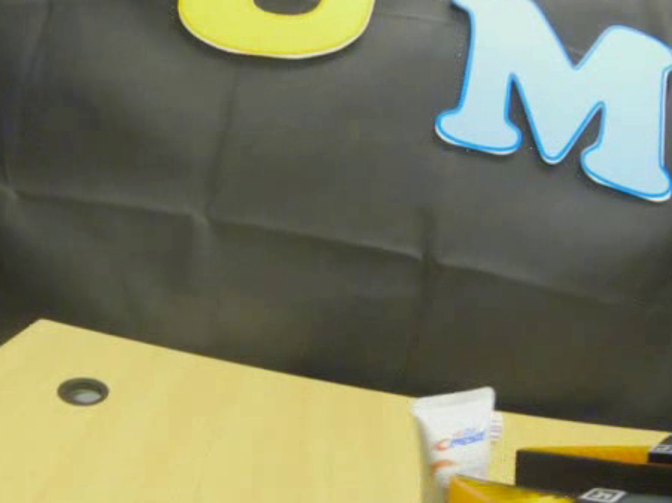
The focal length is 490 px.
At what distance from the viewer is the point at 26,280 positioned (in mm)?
709

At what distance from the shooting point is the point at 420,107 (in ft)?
2.235

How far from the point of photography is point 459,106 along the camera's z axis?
2.271 ft

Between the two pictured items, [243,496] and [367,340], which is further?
[367,340]

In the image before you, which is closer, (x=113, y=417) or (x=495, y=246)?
(x=113, y=417)

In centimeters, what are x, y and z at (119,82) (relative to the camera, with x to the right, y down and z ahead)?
(-32.2, -31.9, 65.9)

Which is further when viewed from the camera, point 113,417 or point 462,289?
point 462,289

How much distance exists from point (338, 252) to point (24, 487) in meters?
0.539

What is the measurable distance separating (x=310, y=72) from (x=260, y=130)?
0.128 metres

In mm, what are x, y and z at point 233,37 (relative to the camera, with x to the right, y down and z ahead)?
(-142, -392, 678)

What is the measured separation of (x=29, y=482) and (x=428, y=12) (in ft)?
2.812

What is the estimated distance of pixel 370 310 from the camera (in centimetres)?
71.8

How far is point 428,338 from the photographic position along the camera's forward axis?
0.725 metres

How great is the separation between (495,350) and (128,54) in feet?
2.591

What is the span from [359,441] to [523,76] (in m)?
0.657

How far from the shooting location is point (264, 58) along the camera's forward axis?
2.177ft

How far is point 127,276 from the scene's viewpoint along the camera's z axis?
708mm

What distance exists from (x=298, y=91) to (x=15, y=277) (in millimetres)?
604

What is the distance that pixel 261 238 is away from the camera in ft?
2.303

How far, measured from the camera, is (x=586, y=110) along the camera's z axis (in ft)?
2.272

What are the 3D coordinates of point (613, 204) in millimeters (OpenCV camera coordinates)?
(465, -104, 697)
